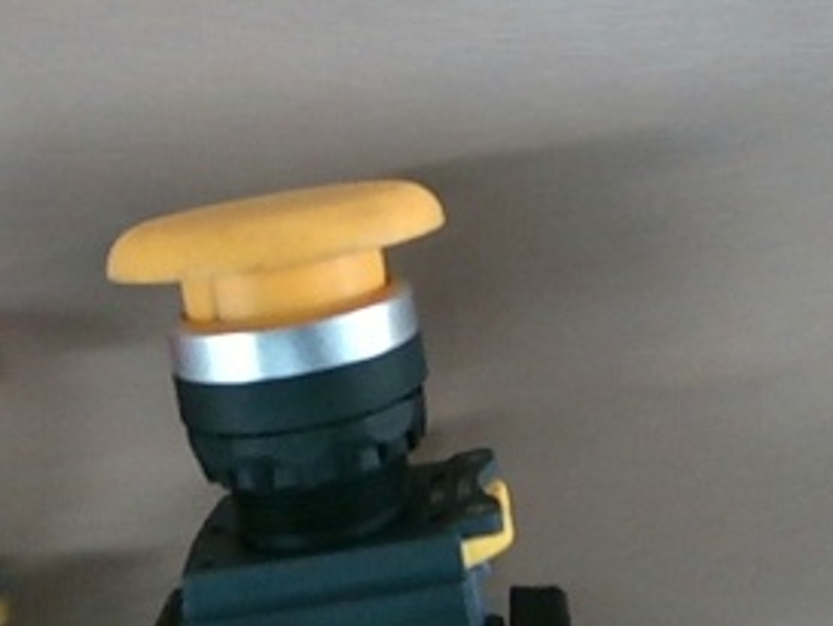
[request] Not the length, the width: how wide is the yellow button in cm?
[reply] 1.5 cm
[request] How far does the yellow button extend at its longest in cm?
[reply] 3.3 cm
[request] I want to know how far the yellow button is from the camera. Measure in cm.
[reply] 13.2 cm
